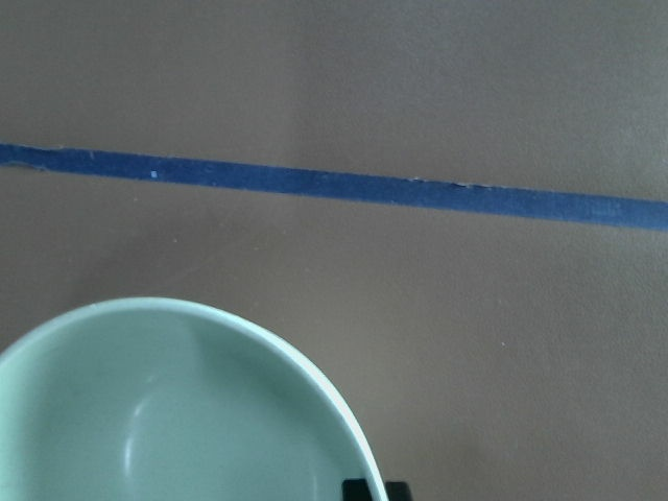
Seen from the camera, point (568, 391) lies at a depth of 17.1 centimetres.
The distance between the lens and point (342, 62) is 18.0 centimetres.
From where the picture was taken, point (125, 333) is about 16.6 centimetres away.
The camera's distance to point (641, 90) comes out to 17.0 centimetres.
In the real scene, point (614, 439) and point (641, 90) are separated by 12.4 centimetres, point to point.
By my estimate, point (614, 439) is 16.9 centimetres from the camera.
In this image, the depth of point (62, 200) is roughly 18.9 centimetres.
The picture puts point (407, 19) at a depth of 17.8 centimetres.
